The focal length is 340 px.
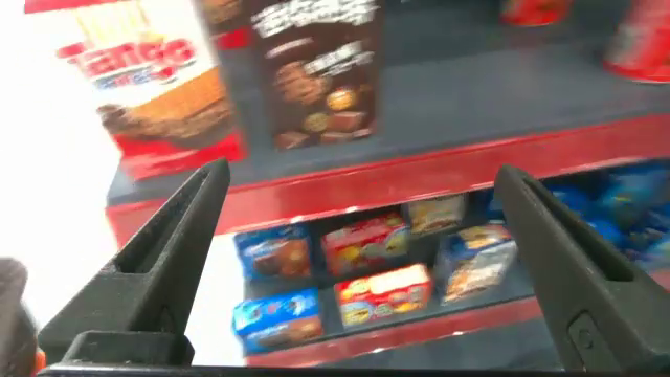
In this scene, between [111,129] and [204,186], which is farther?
[111,129]

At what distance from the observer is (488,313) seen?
2.044 ft

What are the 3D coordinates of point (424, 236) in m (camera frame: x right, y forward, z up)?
(0.181, 0.697, -0.089)

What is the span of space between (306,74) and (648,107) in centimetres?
33.0

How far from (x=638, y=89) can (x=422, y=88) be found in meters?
0.216

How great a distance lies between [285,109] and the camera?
264 millimetres

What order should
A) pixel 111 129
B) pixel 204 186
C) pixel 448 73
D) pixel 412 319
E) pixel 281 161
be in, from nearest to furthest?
pixel 204 186 < pixel 111 129 < pixel 281 161 < pixel 448 73 < pixel 412 319

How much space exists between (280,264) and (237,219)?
382mm

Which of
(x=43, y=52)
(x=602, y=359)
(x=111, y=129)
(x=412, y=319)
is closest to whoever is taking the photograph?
(x=602, y=359)

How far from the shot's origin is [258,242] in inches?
24.93

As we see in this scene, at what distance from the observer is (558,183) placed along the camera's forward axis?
2.059 ft

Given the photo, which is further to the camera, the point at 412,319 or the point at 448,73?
the point at 412,319

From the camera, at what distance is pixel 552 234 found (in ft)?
0.296

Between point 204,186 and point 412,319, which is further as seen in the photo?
point 412,319

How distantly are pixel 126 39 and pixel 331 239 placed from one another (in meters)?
0.481

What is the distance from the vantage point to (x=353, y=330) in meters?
0.592

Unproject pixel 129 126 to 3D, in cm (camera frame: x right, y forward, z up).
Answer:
(-15.1, 24.6, 4.9)

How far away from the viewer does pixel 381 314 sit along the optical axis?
60.0cm

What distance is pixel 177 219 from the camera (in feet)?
0.314

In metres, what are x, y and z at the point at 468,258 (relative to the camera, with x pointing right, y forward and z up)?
(0.208, 0.533, -0.102)

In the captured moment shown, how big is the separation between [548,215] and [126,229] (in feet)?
1.020

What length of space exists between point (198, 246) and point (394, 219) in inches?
22.28

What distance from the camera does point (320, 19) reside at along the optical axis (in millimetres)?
211
